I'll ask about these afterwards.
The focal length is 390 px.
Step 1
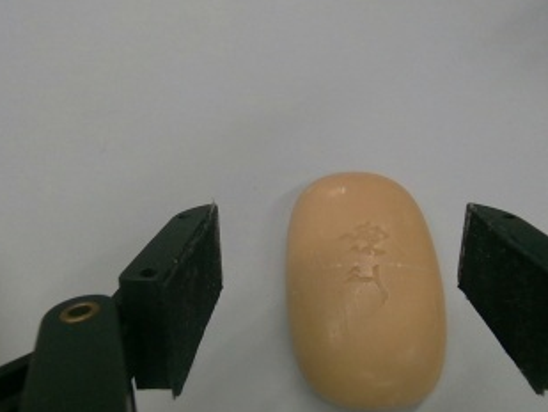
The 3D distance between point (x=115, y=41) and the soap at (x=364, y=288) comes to 21.4 cm.
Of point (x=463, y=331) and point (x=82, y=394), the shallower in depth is point (x=82, y=394).
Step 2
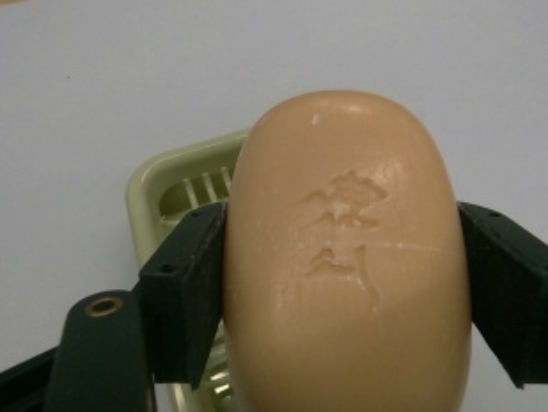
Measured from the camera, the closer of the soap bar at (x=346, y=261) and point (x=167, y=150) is the soap bar at (x=346, y=261).
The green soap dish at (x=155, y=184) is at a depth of 16.5 cm.
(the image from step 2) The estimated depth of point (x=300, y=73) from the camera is 23.7 cm.
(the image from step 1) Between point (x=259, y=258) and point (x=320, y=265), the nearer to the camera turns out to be point (x=320, y=265).
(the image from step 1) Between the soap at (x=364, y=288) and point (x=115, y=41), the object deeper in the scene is point (x=115, y=41).
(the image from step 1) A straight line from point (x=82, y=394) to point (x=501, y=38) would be 28.3 cm long.
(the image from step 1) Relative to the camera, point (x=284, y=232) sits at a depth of 16.9 cm.
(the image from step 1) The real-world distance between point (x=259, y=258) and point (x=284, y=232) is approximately 1.6 cm.
